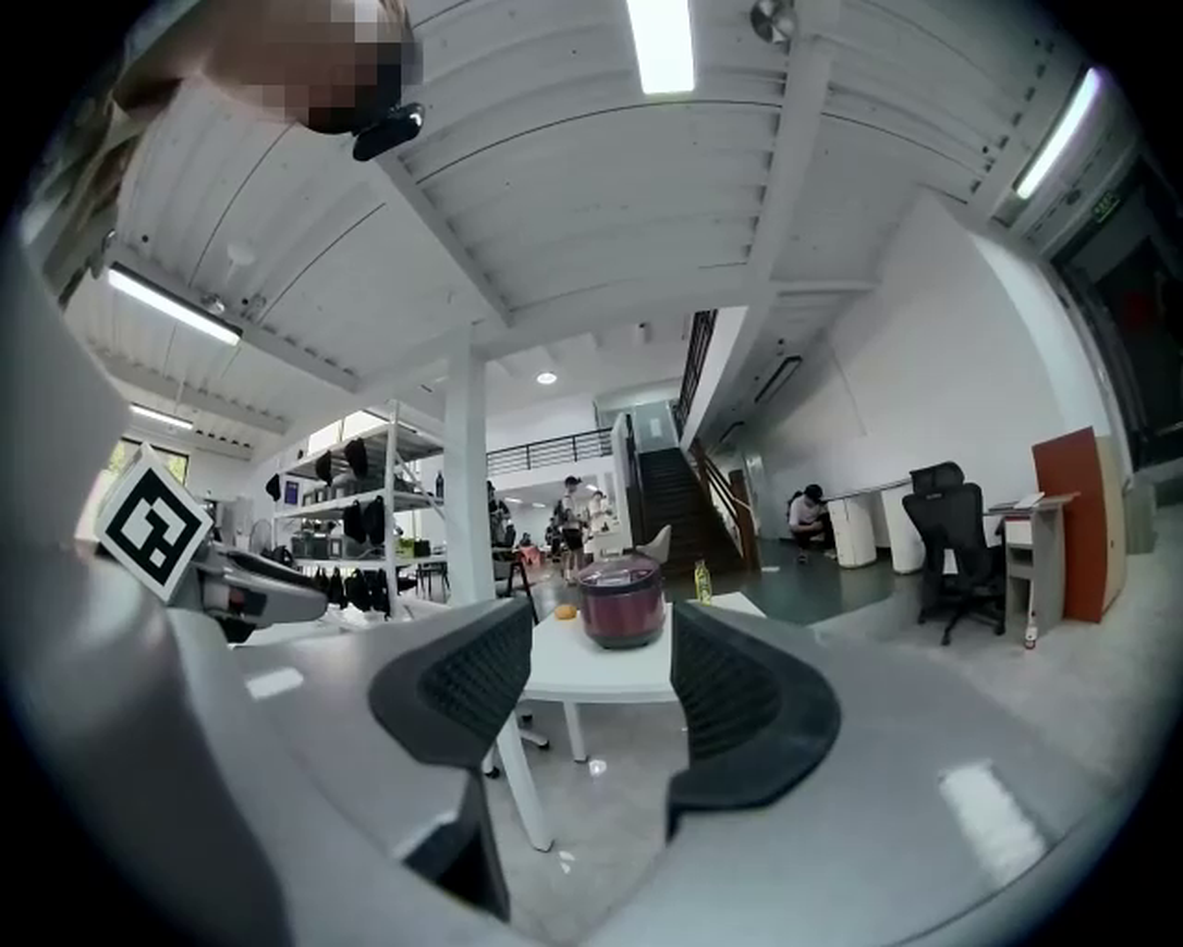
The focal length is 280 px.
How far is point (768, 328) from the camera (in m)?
2.511
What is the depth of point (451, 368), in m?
2.010
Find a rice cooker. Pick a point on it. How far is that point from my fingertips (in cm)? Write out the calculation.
Where the fingertips would meet: pixel (582, 596), depth ≈ 10.7 cm
Rice cooker: pixel (621, 602), depth ≈ 65.7 cm
Ahead = object depth − fingertip depth = 65.7 − 10.7 = 55.0 cm
Right of the fingertips ≈ 6.2 cm
Down from the fingertips ≈ 28.9 cm
Straight-line distance = √(ahead² + right² + down²) = √(55.0² + 6.2² + 28.9²) = 62.4 cm
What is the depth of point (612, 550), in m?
3.783
